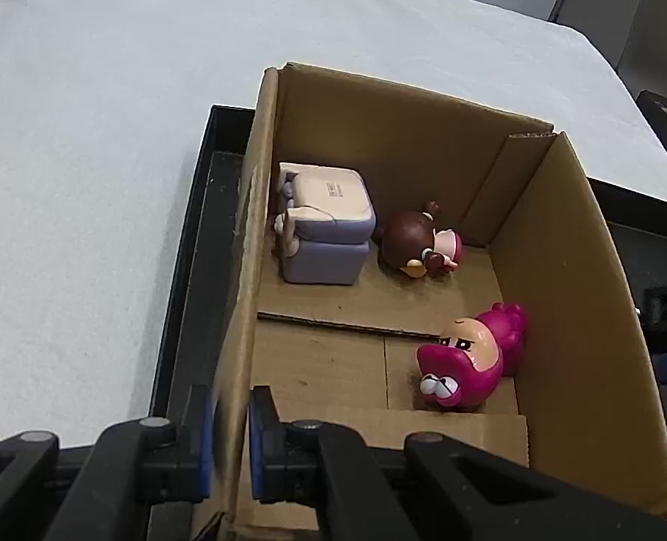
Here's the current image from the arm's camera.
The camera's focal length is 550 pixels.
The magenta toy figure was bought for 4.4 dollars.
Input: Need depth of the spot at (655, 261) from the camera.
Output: 377 mm
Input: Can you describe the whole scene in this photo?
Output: An open cardboard box holds three small toys: a lavender and cream blocky one, a brown-haired figure, and a magenta figure with a peach face. The box sits in a black tray on a white surface. Black gripper fingers reach in from the bottom edge, on either side of the box's left wall.
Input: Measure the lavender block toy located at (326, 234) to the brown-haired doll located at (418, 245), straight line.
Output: 55 mm
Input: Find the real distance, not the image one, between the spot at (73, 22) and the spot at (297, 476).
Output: 452 mm
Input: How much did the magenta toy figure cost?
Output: The magenta toy figure cost 4.4 dollars.
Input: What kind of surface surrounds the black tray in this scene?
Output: The tray is surrounded by a white, cloth-like surface.
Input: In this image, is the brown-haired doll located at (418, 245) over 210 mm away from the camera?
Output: Yes
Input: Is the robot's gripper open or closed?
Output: Partly open
